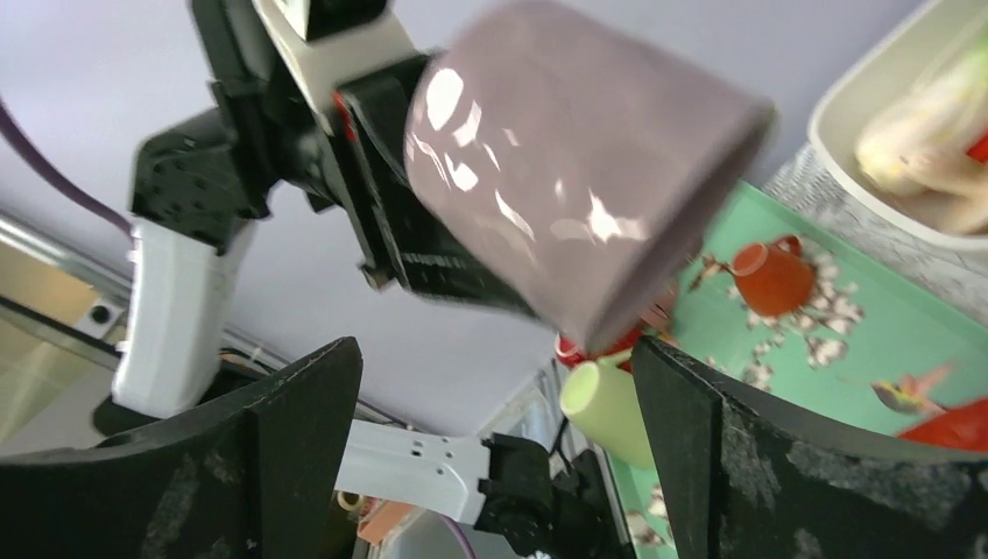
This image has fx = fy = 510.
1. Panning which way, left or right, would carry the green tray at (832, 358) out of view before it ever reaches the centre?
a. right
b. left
b
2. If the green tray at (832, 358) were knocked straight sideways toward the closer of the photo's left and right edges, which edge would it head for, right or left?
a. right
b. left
a
